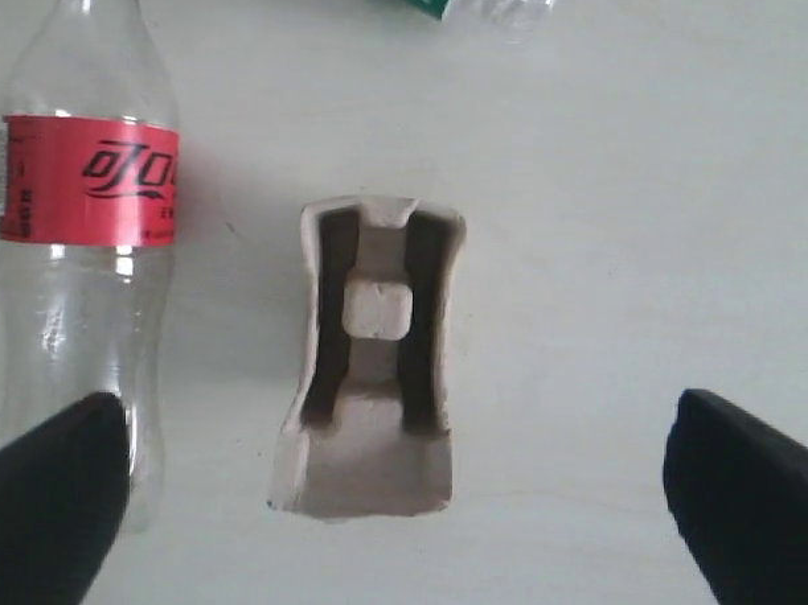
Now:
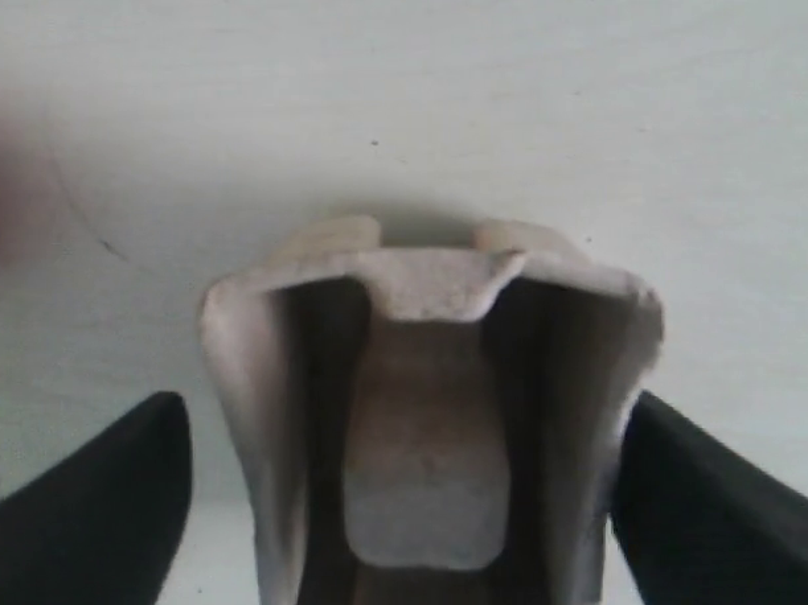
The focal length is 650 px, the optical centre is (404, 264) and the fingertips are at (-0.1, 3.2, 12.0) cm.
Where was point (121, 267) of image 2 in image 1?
[235, 239]
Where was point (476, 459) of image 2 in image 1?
[399, 287]
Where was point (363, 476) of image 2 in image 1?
[353, 289]
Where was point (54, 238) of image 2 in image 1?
[208, 223]
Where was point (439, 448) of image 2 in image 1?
[385, 282]
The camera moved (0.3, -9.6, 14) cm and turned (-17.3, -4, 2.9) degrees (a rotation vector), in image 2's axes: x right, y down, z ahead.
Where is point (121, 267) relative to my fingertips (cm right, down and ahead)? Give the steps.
Match in image 1: (235, 239)
Lens distortion: small
With the camera's turn undone = (235, 239) rotated by (17.3, 4, -2.9) degrees = (269, 44)
Shift in y = 44 − 267 = -223 px
Pixels from centre = 44 − 264 = -220 px
Depth = (focal length × move down − pixels from centre × move ahead) / shift = (650 × (-9.6) − (-220) × 14) / (-223) = (-6240 − (-3080)) / (-223) = -3160 / (-223) = 14.2 cm
Right of the camera = (x − centre x) × depth / focal length = (121 − 404) × 14.2 / 650 = -6.2 cm
Down from the camera = (y − centre y) × depth / focal length = (267 − 264) × 14.2 / 650 = 0.1 cm
From the fingertips = (right, down, depth) − fingertips = (-6.2, 0.1, 14.2) − (-0.1, 3.2, 12.0) = (-6.1, -3.1, 2.2) cm
Between the fingers? no
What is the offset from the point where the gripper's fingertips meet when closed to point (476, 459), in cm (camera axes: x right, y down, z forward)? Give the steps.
Match in image 1: (399, 287)
Lens distortion: small
With the camera's turn undone = (399, 287) rotated by (17.3, 4, -2.9) degrees = (441, 85)
Shift in y = 85 − 459 = -374 px
Pixels from centre = 85 − 264 = -179 px
Depth = (focal length × move down − pixels from centre × move ahead) / shift = (650 × (-9.6) − (-179) × 14) / (-374) = (-6240 − (-2506)) / (-374) = -3734 / (-374) = 10.0 cm
Right of the camera = (x − centre x) × depth / focal length = (476 − 404) × 10.0 / 650 = 1.1 cm
Down from the camera = (y − centre y) × depth / focal length = (459 − 264) × 10.0 / 650 = 3.0 cm
From the fingertips = (right, down, depth) − fingertips = (1.1, 3.0, 10.0) − (-0.1, 3.2, 12.0) = (1.2, -0.2, -2.0) cm
Between the fingers? yes
